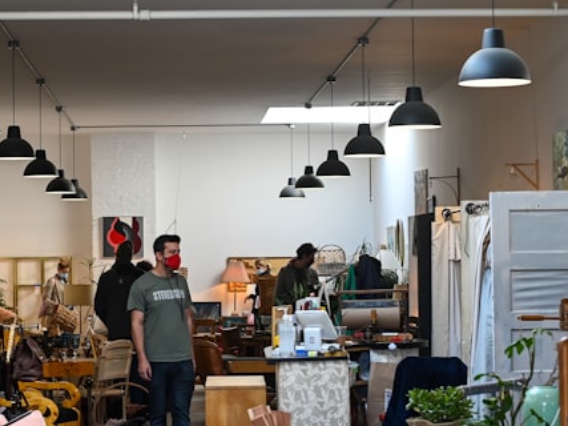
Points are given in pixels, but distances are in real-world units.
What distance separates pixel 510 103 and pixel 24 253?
9767mm

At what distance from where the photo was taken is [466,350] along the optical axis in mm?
10115

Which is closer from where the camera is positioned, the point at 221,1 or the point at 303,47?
the point at 221,1

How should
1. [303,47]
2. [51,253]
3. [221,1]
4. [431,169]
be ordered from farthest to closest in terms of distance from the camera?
[51,253], [431,169], [303,47], [221,1]

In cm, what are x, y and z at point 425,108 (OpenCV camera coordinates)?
(102, -76, 982)

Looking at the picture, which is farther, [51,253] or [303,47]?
[51,253]

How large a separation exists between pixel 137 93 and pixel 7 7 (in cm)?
554

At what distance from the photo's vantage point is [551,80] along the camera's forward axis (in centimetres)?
1165

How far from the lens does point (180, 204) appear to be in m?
21.1

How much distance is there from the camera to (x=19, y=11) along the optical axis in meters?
11.0

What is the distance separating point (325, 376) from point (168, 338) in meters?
2.02

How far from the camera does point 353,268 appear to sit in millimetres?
14948

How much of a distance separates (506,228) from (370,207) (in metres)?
12.5

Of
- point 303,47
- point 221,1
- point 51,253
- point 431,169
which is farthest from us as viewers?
point 51,253

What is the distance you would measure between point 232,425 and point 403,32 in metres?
5.77

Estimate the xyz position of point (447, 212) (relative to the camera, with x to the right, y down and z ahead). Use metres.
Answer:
(1.30, -0.01, 10.85)

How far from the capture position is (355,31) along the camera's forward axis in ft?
40.4

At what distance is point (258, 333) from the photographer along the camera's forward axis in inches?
612

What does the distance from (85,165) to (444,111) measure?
22.3ft

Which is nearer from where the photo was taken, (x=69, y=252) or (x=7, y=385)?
(x=7, y=385)

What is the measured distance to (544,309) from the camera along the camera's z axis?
9098 mm

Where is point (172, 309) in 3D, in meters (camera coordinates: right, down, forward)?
(-0.83, 0.72, 10.01)

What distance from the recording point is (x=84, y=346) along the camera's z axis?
14588 mm
